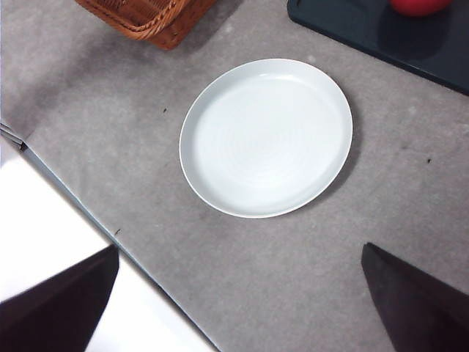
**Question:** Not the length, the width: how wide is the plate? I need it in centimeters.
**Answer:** My estimate is 18.6 cm.

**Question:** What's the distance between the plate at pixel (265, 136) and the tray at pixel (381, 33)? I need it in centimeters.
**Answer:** Approximately 17.2 cm.

